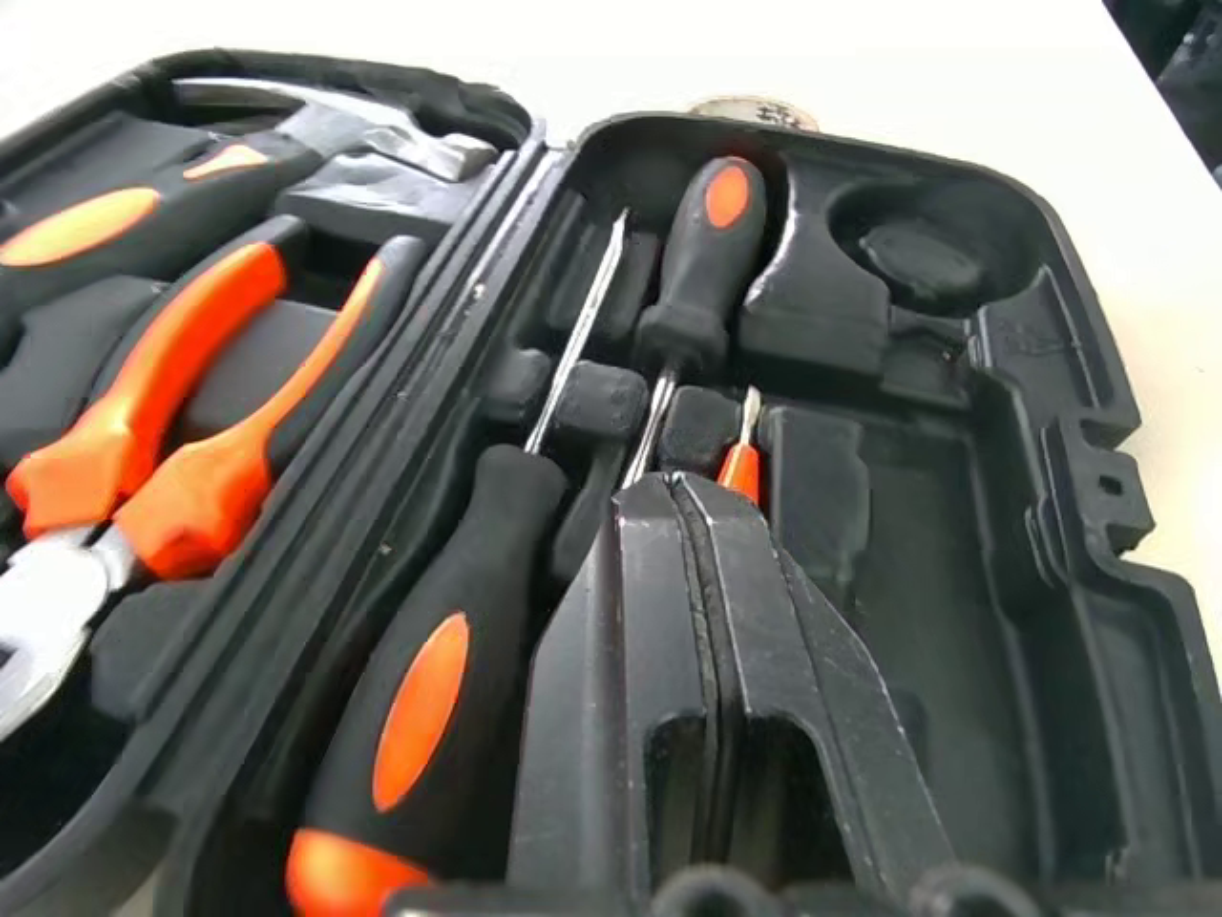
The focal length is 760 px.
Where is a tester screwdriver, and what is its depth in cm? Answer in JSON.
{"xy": [715, 239], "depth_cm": 19.6}
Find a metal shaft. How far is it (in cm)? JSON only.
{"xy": [583, 325], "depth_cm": 18.2}
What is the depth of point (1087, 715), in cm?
12.4
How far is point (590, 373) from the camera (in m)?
0.17
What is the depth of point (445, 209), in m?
0.20
